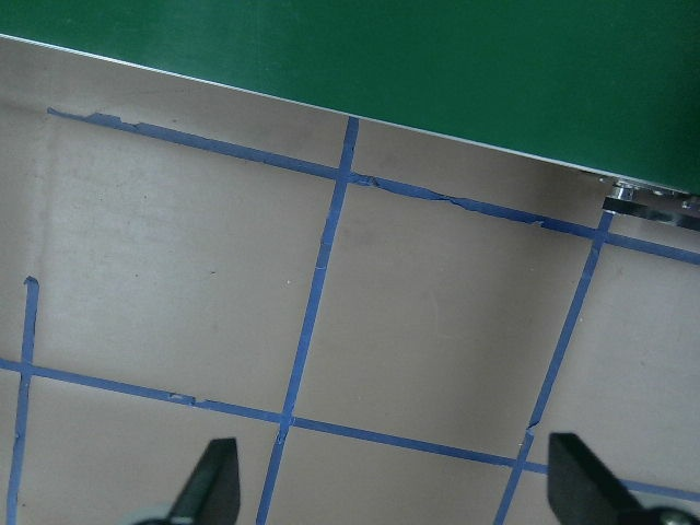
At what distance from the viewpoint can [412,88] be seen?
354mm

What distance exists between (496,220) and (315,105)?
0.643 ft

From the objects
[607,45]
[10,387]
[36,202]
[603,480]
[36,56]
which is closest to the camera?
[603,480]

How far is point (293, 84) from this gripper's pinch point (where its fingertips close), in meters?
0.27

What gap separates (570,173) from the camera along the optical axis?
0.44 metres

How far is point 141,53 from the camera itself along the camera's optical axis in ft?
1.13

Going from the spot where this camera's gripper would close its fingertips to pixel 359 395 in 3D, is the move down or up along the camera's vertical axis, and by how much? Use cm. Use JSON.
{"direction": "down", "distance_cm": 7.0}

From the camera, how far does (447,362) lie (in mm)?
484

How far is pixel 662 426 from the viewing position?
0.51 m

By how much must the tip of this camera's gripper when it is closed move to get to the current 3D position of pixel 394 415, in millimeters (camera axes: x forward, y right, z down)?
(335, 29, 91)

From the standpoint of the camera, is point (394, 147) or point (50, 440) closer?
point (394, 147)

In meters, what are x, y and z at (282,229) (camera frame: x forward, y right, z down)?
(0.450, -0.061, -0.030)

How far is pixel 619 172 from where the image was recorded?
0.37 metres

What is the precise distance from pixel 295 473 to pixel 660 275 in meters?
0.40

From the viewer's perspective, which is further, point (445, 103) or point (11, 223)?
point (11, 223)

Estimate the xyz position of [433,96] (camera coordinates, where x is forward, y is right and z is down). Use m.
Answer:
(0.356, 0.057, -0.116)

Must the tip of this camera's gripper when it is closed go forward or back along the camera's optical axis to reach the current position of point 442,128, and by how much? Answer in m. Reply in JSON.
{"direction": "forward", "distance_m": 0.199}

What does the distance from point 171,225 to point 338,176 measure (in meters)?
0.15

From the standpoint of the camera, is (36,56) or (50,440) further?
(50,440)

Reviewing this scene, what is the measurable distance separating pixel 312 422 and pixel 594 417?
0.913 feet

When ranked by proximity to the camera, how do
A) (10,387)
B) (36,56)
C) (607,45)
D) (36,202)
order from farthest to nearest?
(10,387) → (36,202) → (36,56) → (607,45)

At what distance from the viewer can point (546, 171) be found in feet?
1.45

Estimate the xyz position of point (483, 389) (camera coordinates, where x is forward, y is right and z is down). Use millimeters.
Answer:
(492, 127, 123)

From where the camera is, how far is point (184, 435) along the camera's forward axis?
1.625 ft

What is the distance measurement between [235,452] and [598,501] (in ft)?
0.31

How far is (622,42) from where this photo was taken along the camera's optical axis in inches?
13.92

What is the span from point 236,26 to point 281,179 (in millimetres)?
131
